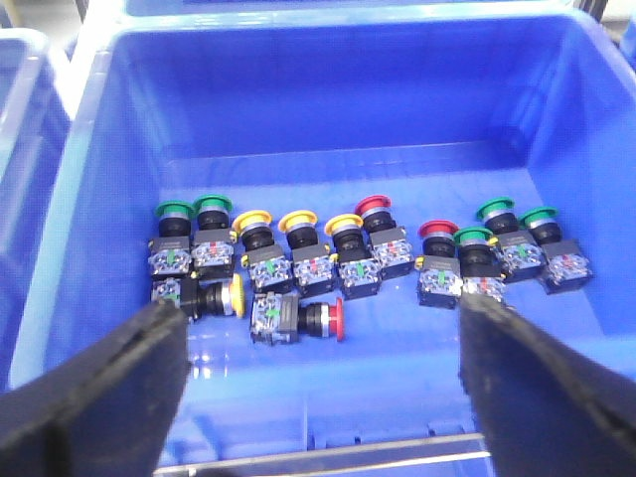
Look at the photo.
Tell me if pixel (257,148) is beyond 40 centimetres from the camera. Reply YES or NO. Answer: YES
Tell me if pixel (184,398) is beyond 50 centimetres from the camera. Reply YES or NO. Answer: NO
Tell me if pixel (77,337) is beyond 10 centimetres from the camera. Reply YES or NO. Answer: YES
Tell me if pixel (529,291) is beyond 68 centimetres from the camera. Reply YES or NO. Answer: NO
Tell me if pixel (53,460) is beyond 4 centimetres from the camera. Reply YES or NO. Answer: YES
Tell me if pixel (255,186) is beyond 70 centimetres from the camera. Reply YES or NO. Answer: NO
